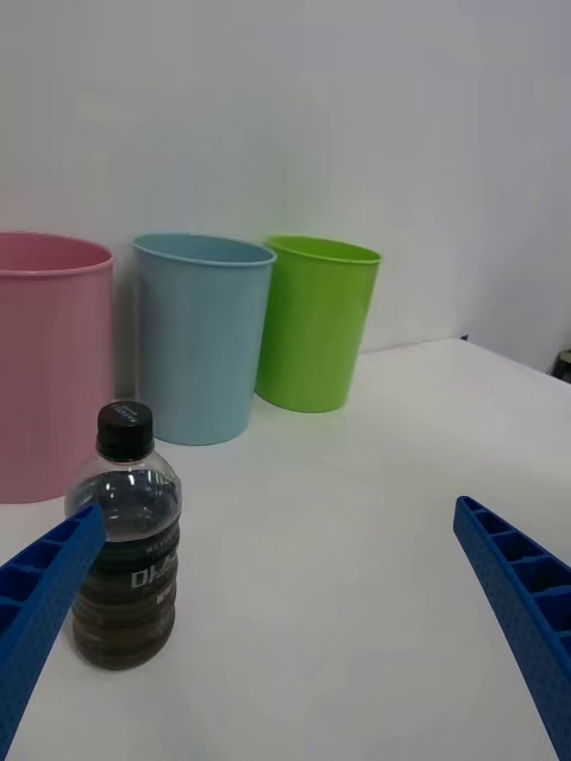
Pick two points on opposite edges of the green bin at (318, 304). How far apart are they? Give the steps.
Physical size: about 26.1 cm
Edges: (302, 411), (325, 240)
Size in the image = sqrt((325 - 302)^2 + (411 - 240)^2) = 173 px
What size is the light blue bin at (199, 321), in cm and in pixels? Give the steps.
Physical size: about 26.1 cm
Edges: (182, 442), (206, 237)
Size in the image = sqrt((206 - 182)^2 + (442 - 237)^2) = 206 px
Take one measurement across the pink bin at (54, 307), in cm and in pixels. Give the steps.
Physical size: about 26.1 cm
Edges: (56, 236), (56, 495)
Size in the image = 495 - 236 = 259 px
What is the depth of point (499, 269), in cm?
107.1
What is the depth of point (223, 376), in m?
0.53
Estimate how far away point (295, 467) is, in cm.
55.1
